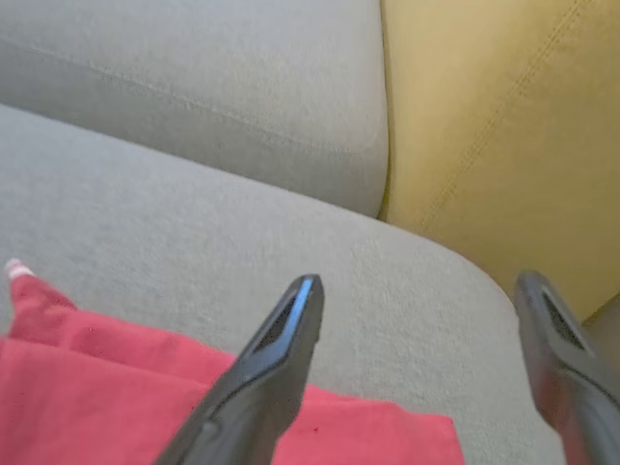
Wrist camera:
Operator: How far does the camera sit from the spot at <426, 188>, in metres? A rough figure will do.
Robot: Roughly 0.46 m from the viewpoint.
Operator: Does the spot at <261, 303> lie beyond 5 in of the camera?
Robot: Yes.
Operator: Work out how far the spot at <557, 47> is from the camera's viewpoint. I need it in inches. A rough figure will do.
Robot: Roughly 13 in from the viewpoint.
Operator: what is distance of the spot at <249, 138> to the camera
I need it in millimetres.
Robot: Estimated at 455 mm.
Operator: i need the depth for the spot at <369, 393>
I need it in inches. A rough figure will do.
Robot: The camera is 10 in from the spot at <369, 393>.
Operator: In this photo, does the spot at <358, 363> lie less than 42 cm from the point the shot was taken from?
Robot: Yes.
